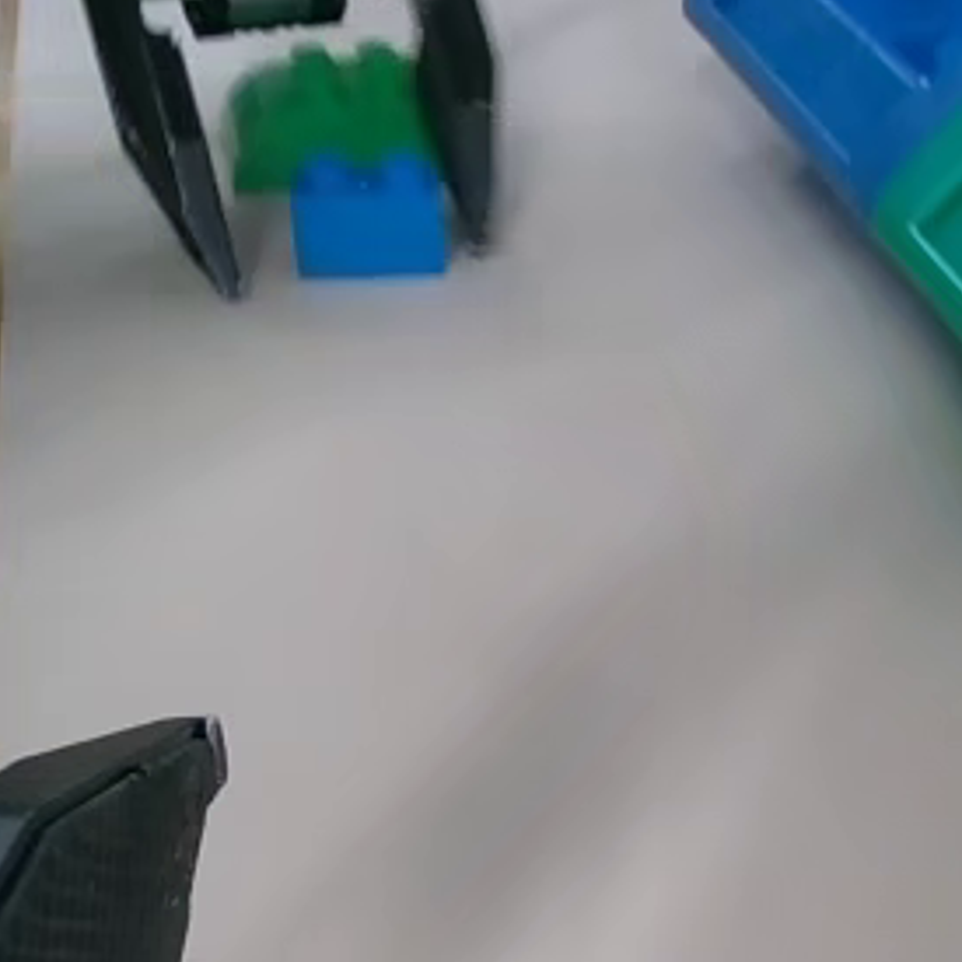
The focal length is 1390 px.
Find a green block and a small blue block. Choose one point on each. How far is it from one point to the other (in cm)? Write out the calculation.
Green block: at (309, 106), depth: about 31.2 cm
Small blue block: at (369, 222), depth: about 29.1 cm
Offset across the image: about 3.8 cm
Depth offset = 31.2 - 29.1 = 2.1 cm
Straight-line distance = sqrt(offset across the image^2 + depth offset^2) = sqrt(3.8^2 + 2.1^2) = 4.3 cm
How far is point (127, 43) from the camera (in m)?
0.28
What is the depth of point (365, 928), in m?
0.19
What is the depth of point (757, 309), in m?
0.30
